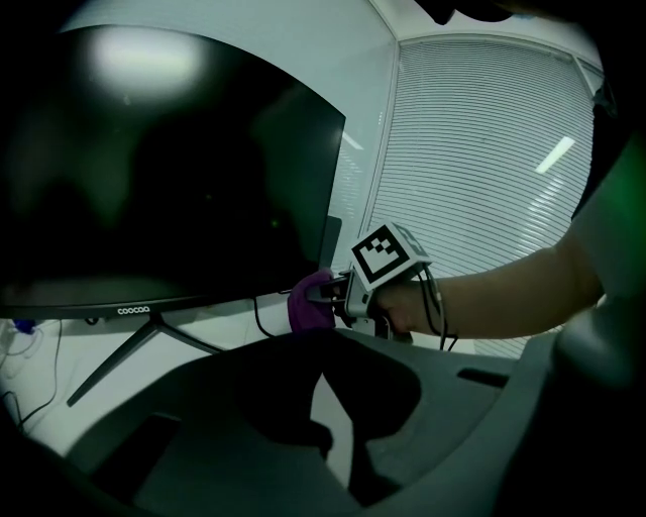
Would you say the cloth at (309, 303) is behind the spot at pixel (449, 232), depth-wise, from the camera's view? No
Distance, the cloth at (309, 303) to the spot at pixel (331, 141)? 29.9 centimeters
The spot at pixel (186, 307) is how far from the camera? 15.6 centimeters
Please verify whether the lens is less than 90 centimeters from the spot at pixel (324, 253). Yes
